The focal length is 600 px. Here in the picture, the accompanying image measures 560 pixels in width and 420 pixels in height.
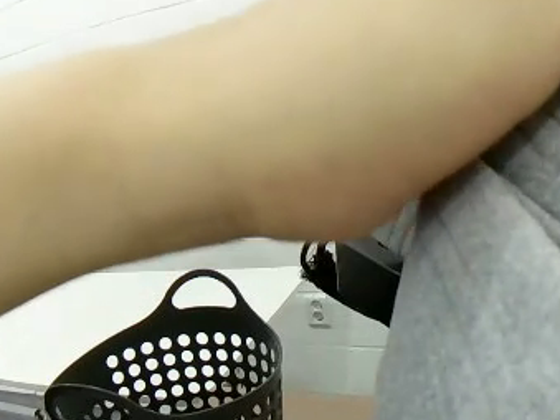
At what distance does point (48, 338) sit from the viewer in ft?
3.947

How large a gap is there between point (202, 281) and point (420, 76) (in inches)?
51.49

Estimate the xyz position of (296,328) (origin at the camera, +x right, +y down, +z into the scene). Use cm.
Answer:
(4.8, 36.5, 182.7)

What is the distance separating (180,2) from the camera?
1.790 meters

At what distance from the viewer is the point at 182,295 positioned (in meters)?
1.322

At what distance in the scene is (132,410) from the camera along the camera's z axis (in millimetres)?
450

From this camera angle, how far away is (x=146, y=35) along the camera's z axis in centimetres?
185.6

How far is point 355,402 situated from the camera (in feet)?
2.601

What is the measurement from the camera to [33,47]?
2.021m

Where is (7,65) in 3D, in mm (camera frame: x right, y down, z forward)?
(-1044, -559, 2081)

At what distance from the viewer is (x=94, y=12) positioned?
1.896 meters

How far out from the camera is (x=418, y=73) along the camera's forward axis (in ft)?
0.351

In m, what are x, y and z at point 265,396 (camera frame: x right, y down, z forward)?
(-0.016, 0.171, 0.533)

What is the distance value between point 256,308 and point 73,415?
0.704 m
